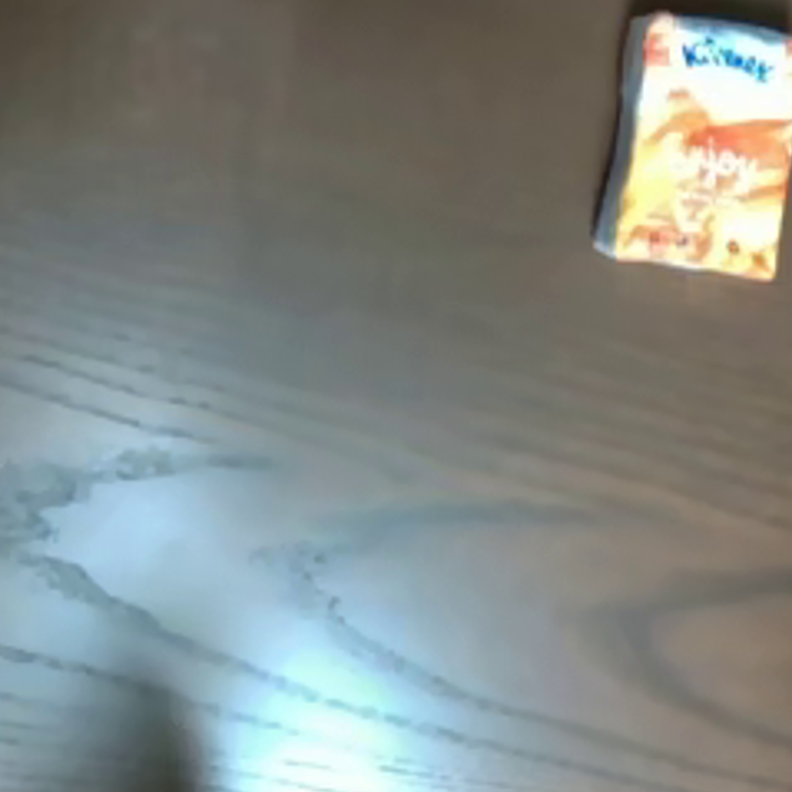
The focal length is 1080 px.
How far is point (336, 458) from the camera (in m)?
0.336
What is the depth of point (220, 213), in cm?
32.2
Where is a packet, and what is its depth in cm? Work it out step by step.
Position in the image: (717, 74)
Edge pixels: (684, 267), (725, 25)
Apparent size = sqrt((725 - 684)**2 + (267 - 25)**2) = 245 px
Actual size ~ 7.1 cm
Distance from the camera = focal length * actual size / apparent size = 1080 * 7.1 / 245 = 31.3 cm
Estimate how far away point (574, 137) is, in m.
0.336
